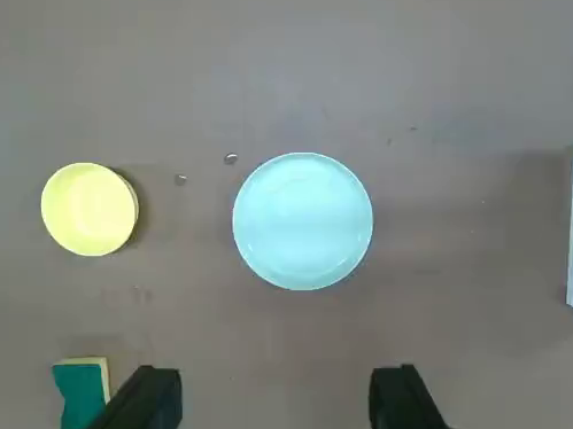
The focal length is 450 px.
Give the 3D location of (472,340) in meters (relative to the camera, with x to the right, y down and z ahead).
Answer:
(0.267, 0.181, 0.616)

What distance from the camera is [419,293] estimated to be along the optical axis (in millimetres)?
610

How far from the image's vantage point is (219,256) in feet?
2.018

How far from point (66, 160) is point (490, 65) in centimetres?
56.7

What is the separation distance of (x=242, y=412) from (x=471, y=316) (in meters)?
0.362

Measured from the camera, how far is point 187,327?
63.3cm

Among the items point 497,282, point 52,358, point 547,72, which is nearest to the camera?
point 547,72

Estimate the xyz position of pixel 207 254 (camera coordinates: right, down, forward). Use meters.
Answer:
(-0.108, 0.055, 0.616)

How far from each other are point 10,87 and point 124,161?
16.9 centimetres

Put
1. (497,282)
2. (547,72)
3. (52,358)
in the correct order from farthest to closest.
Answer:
(52,358), (497,282), (547,72)

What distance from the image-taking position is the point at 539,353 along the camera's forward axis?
61.5 cm

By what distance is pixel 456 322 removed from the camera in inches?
24.14

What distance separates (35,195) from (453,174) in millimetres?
562

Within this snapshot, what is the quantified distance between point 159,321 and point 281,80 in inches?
14.68

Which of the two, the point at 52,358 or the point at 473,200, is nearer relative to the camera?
the point at 473,200

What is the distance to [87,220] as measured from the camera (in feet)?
2.000

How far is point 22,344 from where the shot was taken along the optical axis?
2.129ft

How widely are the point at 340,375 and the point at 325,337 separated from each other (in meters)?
0.063

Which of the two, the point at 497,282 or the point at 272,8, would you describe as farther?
the point at 497,282

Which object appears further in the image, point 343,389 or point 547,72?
point 343,389

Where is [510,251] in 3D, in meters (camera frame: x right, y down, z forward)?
(0.309, 0.051, 0.595)

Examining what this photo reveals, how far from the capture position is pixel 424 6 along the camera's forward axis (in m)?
0.553

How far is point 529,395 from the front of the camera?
2.049ft
